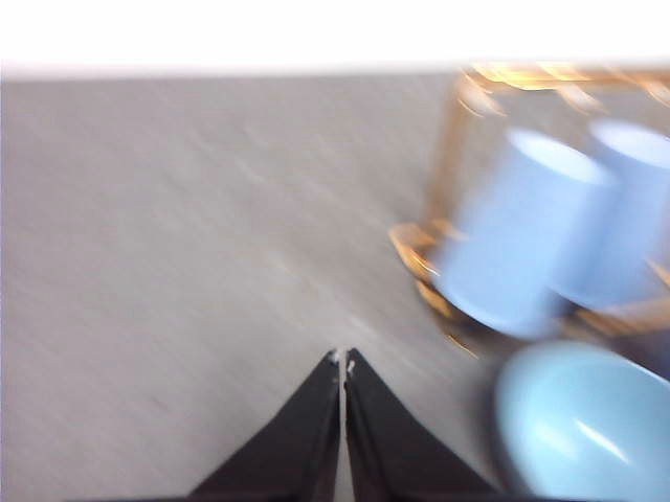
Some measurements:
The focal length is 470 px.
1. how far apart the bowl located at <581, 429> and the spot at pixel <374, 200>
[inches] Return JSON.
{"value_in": 11.2}
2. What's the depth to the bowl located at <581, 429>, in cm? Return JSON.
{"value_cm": 29.9}
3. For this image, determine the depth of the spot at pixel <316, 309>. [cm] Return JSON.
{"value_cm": 37.8}
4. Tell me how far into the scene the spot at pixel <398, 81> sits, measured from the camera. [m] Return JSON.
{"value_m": 0.739}
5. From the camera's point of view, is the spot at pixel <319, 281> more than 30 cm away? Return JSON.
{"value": true}
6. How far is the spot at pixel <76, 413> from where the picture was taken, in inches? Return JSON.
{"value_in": 11.8}
